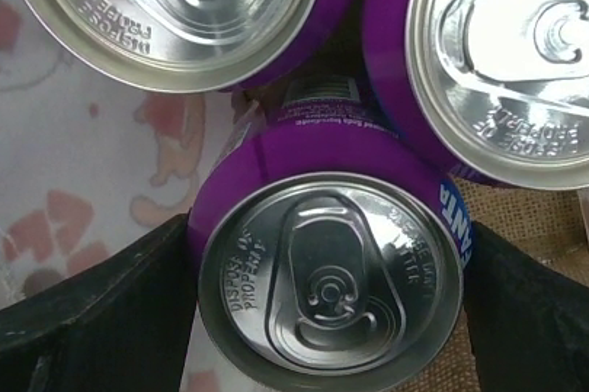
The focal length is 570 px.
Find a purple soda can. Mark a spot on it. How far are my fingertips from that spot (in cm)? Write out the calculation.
Where the fingertips would meet: at (330, 231), depth ≈ 14.9 cm
Purple soda can: at (329, 238), depth ≈ 9.8 cm
Forward = object depth − fingertip depth = 9.8 − 14.9 = -5.1 cm
Right of the fingertips ≈ 0.1 cm
Down from the fingertips ≈ -0.5 cm
Straight-line distance = √(forward² + right² + down²) = √((-5.1)² + 0.1² + (-0.5)²) = 5.1 cm
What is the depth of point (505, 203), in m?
0.231
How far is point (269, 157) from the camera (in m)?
0.101
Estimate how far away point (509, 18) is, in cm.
9.3
